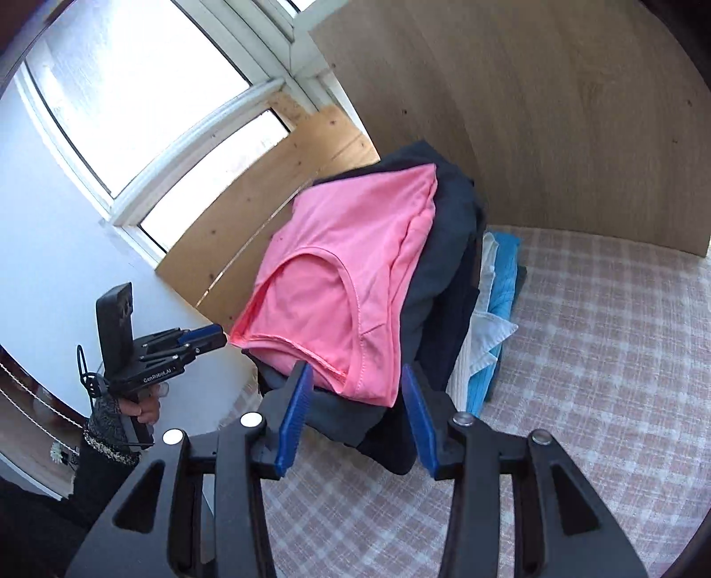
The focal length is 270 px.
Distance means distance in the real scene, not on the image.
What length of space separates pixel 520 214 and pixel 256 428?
440 millimetres

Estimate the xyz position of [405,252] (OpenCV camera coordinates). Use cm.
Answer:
(4.2, -3.6, 22.0)

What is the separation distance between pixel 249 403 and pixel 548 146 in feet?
2.13

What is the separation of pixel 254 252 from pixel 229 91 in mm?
373

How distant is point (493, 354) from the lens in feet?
0.89

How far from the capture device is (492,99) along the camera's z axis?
24.6 cm

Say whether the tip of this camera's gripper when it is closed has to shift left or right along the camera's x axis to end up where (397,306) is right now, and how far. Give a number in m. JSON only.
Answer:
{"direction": "right", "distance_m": 0.032}

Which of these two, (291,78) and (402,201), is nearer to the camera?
(402,201)

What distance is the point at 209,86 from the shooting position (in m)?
0.39

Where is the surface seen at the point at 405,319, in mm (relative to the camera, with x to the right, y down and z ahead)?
(40, 18, 211)

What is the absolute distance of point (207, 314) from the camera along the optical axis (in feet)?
1.27

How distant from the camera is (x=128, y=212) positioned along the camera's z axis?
0.31m

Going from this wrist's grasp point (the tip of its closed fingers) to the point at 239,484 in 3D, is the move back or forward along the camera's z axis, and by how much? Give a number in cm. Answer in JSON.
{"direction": "back", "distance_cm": 8.0}

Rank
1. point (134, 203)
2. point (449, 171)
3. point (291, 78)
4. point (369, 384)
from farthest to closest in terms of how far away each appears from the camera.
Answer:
point (291, 78)
point (134, 203)
point (449, 171)
point (369, 384)

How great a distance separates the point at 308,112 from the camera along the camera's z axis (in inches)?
18.19

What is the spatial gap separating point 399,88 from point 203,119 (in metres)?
0.35

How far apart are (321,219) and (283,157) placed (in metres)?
0.24

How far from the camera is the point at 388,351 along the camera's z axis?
7.72 inches

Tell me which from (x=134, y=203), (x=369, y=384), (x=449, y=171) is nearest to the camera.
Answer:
(x=369, y=384)

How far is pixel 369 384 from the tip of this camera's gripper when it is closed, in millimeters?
70

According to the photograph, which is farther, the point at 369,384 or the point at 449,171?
the point at 449,171

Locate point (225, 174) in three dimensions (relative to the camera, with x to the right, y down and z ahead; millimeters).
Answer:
(-236, -225, 426)

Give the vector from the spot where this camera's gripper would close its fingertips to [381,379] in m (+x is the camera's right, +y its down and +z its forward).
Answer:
(0.018, 0.023, 0.063)

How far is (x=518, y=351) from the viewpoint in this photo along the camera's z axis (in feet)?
0.92

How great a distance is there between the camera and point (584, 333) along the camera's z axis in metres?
0.24

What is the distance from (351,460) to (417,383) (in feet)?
0.92

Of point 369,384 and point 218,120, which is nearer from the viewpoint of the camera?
point 369,384
